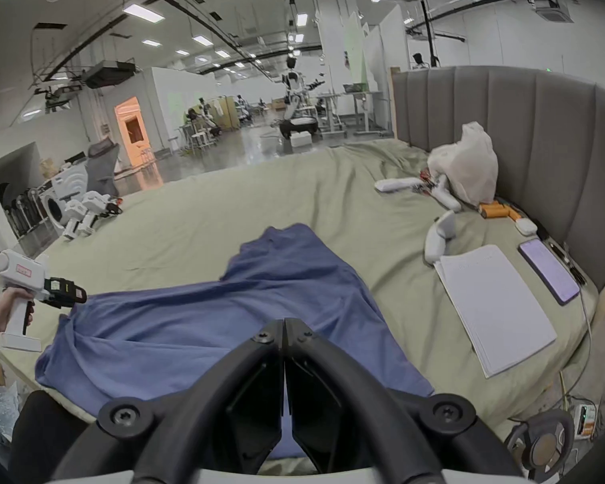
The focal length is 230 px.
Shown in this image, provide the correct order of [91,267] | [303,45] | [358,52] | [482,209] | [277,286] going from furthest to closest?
[303,45] > [358,52] > [91,267] > [482,209] > [277,286]

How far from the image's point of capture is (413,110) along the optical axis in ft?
2.589

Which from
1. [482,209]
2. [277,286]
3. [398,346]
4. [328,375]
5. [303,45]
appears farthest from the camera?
[303,45]

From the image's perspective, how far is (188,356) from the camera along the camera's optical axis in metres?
0.268

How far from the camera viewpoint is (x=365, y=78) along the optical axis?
2960mm

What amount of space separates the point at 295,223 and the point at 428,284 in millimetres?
312

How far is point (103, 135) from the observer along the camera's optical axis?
15.721 feet

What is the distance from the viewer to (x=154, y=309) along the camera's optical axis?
35.2 cm

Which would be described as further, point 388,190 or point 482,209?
point 388,190

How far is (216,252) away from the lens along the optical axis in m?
0.483

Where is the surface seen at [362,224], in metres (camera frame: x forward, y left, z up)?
(0.485, -0.131, 0.037)

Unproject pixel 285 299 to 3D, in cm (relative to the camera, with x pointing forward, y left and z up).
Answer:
(34.9, 2.6, -9.0)

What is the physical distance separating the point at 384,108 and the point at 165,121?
19.379ft

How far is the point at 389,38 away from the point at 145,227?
3.355 m

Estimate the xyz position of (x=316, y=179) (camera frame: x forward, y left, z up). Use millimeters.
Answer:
(742, -50, 211)

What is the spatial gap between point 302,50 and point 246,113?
103.81 inches

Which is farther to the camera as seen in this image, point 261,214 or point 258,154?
point 258,154

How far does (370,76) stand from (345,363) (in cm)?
409.7

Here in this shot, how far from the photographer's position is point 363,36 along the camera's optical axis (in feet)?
8.856

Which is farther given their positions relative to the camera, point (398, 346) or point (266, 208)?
point (266, 208)

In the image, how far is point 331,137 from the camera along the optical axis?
361.4cm

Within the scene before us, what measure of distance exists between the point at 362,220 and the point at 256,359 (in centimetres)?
46.1

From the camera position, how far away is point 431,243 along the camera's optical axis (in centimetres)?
37.3
